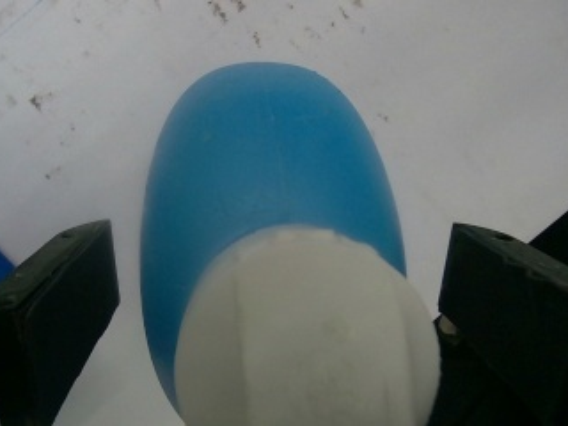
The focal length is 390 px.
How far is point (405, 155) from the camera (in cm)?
23.5
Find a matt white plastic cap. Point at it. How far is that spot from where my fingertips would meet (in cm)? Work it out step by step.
Where the fingertips would meet: pixel (272, 239), depth ≈ 11.4 cm
Matt white plastic cap: pixel (309, 345), depth ≈ 4.1 cm
Ahead = object depth - fingertip depth = 4.1 - 11.4 = -7.3 cm
Right of the fingertips ≈ -0.2 cm
Down from the fingertips ≈ 0.6 cm
Total distance = √(ahead² + right² + down²) = √((-7.3)² + (-0.2)² + 0.6²) = 7.3 cm
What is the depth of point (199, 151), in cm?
7.0
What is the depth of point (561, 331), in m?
0.064
